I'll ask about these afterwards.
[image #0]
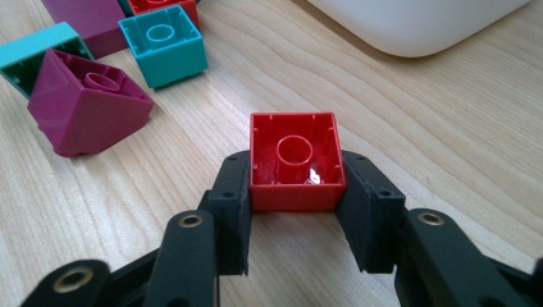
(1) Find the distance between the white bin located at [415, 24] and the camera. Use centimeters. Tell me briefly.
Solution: Depth: 12.9 cm.
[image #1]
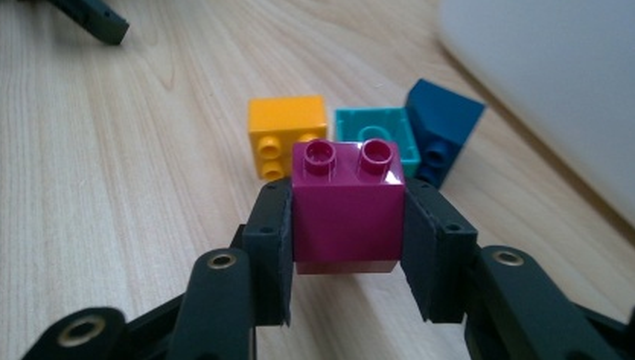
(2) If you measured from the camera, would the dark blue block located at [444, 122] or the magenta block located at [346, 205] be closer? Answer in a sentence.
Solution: The nearer one is the magenta block.
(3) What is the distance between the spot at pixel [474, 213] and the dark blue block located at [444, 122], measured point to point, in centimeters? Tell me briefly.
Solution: Around 4.3 cm, point to point.
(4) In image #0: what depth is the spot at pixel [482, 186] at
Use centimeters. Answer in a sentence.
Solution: It's about 11.8 cm away.
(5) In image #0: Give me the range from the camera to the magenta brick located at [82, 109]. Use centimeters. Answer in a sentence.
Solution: It's about 10.3 cm away.
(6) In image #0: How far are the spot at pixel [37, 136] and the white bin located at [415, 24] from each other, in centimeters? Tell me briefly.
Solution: Roughly 18.1 cm in a straight line.
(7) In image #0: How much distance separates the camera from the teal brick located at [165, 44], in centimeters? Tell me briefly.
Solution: Looks like 13.2 cm.
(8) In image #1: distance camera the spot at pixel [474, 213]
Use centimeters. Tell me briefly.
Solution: Estimated at 14.5 cm.
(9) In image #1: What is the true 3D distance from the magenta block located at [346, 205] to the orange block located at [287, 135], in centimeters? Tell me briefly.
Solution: Roughly 5.8 cm in a straight line.
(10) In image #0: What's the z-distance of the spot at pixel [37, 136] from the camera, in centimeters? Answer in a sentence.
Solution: Its depth is about 12.5 cm.
